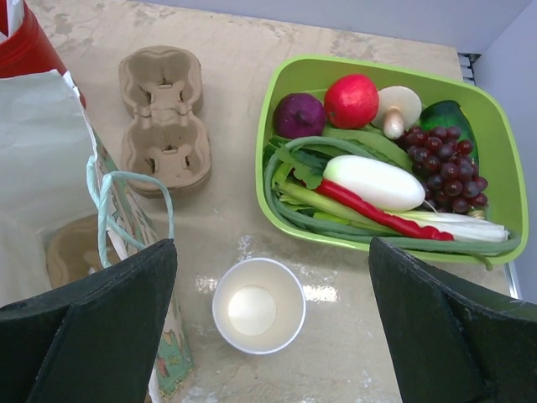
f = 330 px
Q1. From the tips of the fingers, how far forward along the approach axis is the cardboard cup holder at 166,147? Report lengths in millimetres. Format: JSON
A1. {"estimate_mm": 262}

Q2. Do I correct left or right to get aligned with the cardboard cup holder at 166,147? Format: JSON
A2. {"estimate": "left"}

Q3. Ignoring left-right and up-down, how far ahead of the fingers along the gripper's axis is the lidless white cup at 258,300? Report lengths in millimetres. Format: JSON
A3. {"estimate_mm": 94}

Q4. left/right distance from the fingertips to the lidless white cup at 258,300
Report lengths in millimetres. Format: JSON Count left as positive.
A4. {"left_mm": 20}

